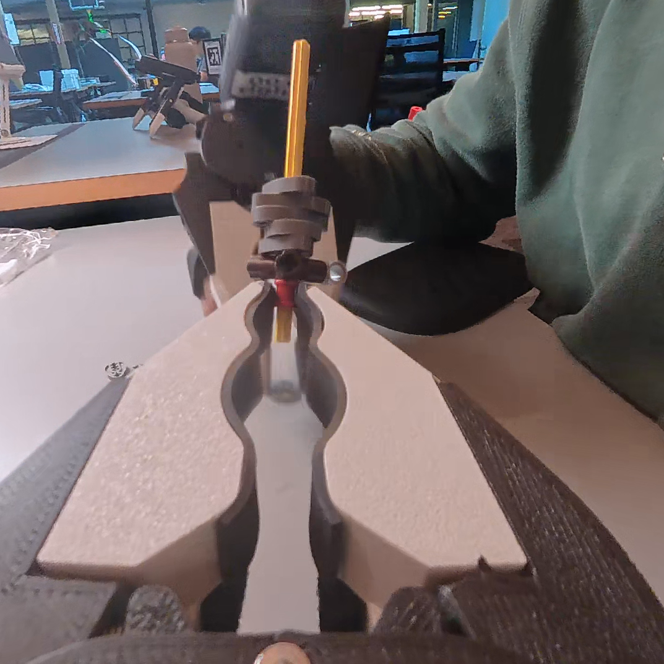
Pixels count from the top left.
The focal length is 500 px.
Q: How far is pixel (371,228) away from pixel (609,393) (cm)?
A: about 24.6cm
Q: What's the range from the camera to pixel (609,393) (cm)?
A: about 32.1cm
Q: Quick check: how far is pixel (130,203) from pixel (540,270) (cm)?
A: about 59.0cm
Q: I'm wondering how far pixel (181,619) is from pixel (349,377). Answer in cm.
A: about 5.3cm
